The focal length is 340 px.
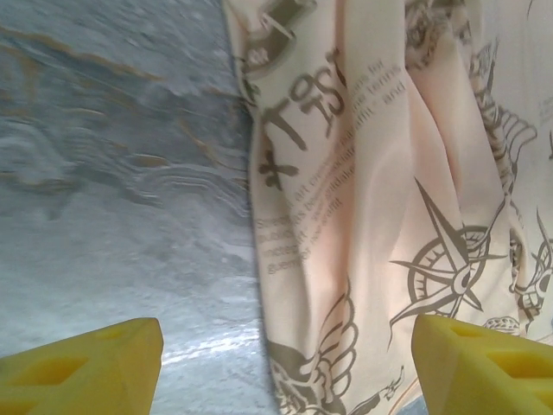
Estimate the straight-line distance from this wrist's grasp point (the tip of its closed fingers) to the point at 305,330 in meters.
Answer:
0.078

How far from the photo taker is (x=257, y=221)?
0.531 ft

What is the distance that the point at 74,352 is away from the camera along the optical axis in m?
0.072

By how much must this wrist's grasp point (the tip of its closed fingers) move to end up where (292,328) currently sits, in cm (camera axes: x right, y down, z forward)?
(0.4, 2.4, 7.3)

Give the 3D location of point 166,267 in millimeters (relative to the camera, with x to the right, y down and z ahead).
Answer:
(-51, 27, 151)

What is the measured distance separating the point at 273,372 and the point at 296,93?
0.138 m

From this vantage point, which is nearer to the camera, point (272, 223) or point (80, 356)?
point (80, 356)

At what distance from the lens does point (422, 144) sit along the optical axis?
178mm

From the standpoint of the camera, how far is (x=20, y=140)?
0.409ft

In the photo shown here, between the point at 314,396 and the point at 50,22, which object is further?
the point at 314,396

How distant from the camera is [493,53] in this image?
238 mm

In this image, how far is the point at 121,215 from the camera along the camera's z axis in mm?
142

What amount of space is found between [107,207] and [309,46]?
0.109 meters

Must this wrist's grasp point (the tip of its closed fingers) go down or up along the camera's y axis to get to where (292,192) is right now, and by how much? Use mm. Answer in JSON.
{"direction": "up", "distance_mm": 42}

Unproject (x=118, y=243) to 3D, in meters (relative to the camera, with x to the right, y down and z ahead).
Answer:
(-0.068, 0.015, 0.142)

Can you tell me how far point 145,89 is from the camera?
5.62 inches

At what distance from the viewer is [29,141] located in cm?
12.6

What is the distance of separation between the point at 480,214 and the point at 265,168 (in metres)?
0.141

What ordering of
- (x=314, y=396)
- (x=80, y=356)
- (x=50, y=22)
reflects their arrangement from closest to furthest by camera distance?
1. (x=80, y=356)
2. (x=50, y=22)
3. (x=314, y=396)

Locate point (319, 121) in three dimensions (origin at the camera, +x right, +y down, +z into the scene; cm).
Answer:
(1.7, -3.8, 15.1)

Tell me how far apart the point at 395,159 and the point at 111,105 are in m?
0.124

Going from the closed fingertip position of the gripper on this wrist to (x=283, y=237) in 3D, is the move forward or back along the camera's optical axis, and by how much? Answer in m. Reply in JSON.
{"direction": "forward", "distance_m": 0.067}

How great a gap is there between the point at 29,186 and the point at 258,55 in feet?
0.359

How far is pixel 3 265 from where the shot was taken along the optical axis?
0.125 metres

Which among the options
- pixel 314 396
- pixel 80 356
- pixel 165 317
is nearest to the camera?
pixel 80 356

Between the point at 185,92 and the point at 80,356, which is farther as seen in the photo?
the point at 185,92

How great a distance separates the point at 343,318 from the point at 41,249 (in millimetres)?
135
